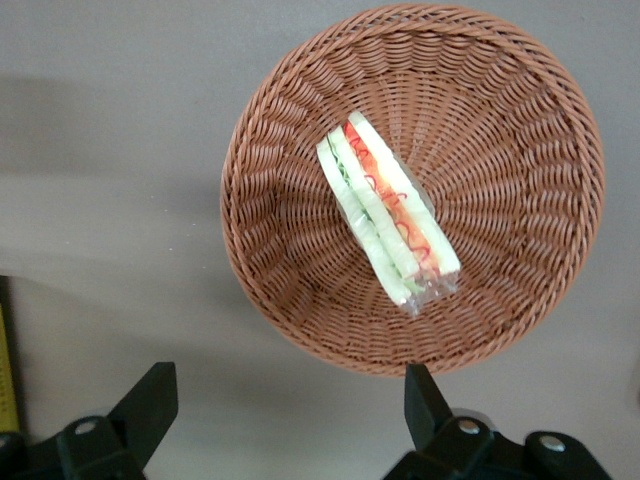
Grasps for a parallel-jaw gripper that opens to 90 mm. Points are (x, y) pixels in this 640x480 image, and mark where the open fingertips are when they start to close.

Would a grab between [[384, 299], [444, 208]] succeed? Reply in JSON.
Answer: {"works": true}

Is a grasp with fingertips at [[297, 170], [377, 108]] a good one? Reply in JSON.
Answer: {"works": false, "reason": "off_balance"}

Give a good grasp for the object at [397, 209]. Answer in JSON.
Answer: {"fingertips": [[351, 266], [449, 200]]}

